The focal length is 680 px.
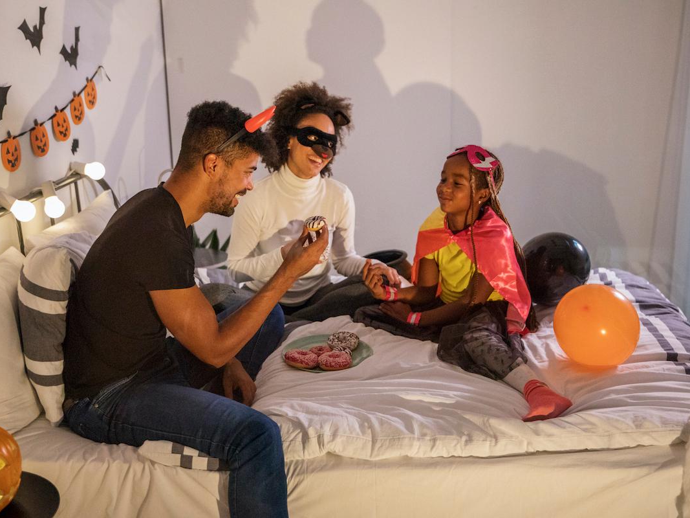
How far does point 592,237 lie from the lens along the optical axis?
13.8 feet

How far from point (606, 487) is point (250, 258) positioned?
1.63 meters

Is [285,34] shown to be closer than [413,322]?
No

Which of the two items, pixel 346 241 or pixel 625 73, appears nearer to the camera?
pixel 346 241

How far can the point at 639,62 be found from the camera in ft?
12.9

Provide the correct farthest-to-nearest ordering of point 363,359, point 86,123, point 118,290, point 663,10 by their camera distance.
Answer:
point 663,10 → point 86,123 → point 363,359 → point 118,290

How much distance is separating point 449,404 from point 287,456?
50 centimetres

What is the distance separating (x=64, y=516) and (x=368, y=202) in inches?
117

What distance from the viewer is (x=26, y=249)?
219 centimetres

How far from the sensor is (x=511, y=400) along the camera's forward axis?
2040 millimetres

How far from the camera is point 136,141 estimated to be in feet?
11.9

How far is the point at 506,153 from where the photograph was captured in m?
4.19

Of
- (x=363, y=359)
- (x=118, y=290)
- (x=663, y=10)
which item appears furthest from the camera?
(x=663, y=10)

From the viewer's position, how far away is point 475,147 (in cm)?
246

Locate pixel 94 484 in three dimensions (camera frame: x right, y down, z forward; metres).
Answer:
(-0.64, 0.57, 1.73)

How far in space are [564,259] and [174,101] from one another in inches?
105

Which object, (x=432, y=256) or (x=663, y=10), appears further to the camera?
(x=663, y=10)

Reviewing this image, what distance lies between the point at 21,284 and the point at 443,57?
298cm

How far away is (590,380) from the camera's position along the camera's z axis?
2.12m

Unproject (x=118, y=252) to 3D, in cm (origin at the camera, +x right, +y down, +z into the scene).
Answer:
(-57, -2, 172)

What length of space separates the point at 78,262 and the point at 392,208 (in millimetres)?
2683

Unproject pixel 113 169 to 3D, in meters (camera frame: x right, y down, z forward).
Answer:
(-1.12, -0.43, 3.30)

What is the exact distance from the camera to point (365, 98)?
13.8ft
